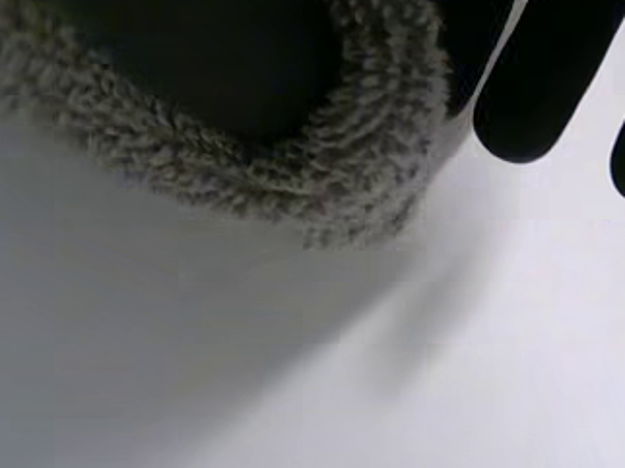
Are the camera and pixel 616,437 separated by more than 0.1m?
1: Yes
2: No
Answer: 1: Yes
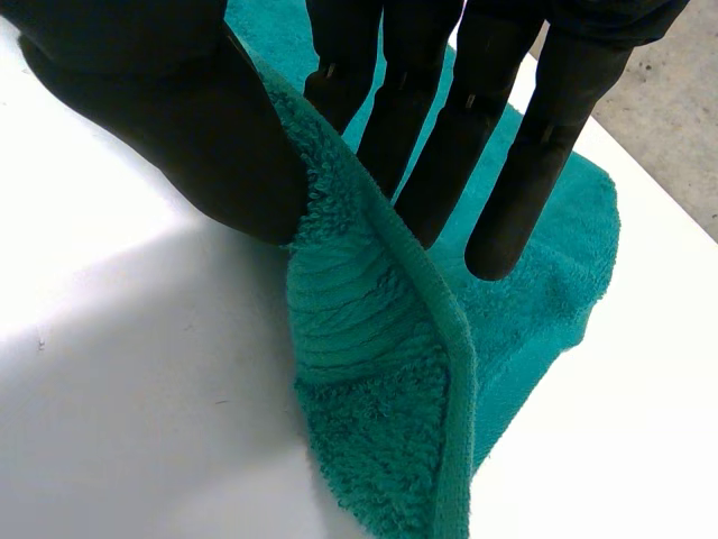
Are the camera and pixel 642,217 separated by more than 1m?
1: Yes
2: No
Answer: 2: No
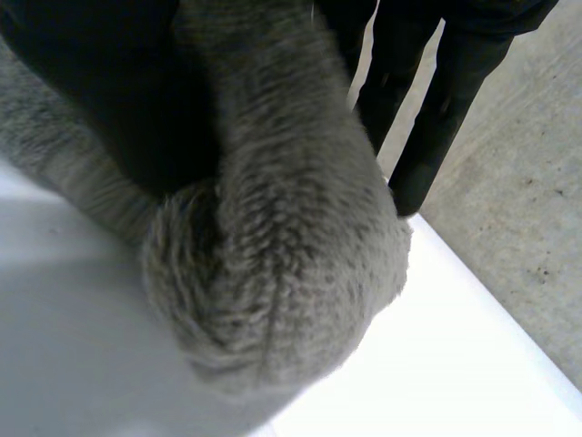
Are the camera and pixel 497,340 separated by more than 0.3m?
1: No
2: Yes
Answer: 2: Yes
